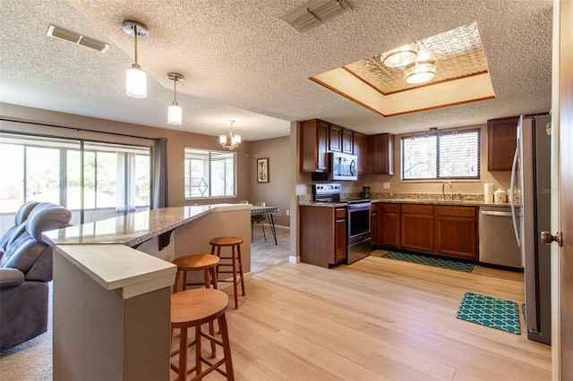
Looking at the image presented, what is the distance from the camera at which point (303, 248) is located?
13.2 feet

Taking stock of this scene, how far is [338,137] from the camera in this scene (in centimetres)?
438

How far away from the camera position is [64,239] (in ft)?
4.19

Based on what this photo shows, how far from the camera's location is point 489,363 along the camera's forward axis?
1735 millimetres

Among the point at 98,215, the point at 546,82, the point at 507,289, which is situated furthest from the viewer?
the point at 98,215

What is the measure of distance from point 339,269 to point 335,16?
9.99 feet

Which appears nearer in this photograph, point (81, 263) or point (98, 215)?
point (81, 263)

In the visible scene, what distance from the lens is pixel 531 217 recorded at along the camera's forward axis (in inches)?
80.5

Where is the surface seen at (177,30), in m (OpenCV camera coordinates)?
(-0.68, -1.00, 1.65)

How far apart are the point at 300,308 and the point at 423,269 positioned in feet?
6.87

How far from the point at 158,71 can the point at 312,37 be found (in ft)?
4.50

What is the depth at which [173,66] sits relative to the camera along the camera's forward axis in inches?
84.7

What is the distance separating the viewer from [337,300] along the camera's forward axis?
8.81 feet

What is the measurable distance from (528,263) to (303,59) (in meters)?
2.37

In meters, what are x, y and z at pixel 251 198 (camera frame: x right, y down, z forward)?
(-1.03, 0.25, 7.68)

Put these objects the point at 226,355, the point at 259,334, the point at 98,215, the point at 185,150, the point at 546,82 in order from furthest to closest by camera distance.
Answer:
the point at 185,150, the point at 98,215, the point at 546,82, the point at 259,334, the point at 226,355

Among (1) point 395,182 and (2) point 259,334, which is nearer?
(2) point 259,334

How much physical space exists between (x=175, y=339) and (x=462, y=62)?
383cm

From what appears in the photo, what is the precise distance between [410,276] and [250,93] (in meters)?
2.94

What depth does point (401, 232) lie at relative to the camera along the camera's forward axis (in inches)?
176

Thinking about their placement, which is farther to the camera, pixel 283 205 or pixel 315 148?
pixel 283 205

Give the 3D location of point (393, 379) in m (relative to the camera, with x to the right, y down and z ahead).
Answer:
(0.65, 1.14, 1.60)

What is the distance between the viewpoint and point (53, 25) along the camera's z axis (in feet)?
6.35
